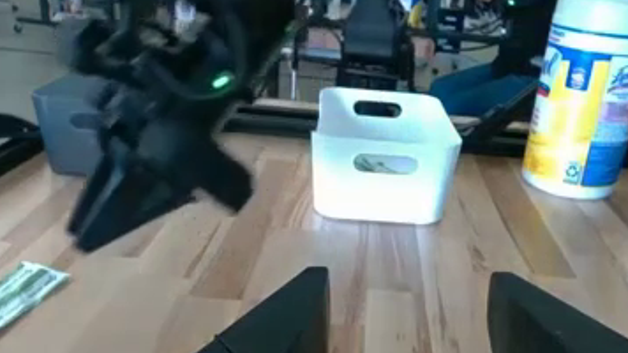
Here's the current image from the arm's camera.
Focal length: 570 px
lens-to-pixel (443,230) distance: 21.0 in
line length pixel (150,18) to pixel (470,219): 14.2 in
pixel (62,265) vs pixel (150,18) depth delta: 4.6 in
pixel (106,235) distance from viewpoint: 14.6 in
nearest pick (pixel (217,258), pixel (470,219)): Pixel (217,258)
Euclidean pixel (443,230)–pixel (600,240): 6.0 in
measured distance pixel (217,258) to pixel (106,235): 4.5 in
